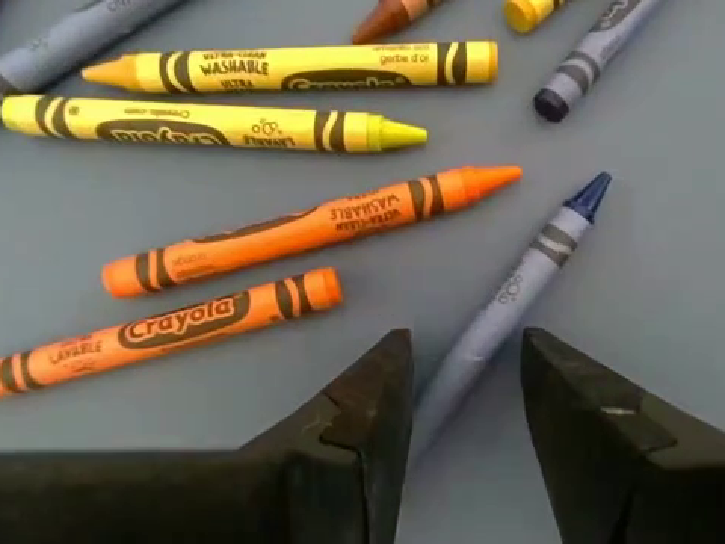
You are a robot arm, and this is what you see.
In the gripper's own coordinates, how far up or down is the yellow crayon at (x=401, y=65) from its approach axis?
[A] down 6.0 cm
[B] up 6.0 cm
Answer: B
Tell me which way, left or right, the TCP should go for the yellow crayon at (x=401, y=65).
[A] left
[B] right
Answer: A
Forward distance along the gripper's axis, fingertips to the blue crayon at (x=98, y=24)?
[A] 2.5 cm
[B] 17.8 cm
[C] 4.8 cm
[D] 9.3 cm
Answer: A
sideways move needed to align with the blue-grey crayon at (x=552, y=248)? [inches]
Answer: Right 0.6 in.
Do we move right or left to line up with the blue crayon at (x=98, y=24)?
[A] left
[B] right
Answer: A
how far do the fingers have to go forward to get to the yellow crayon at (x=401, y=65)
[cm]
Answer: 1.9 cm.
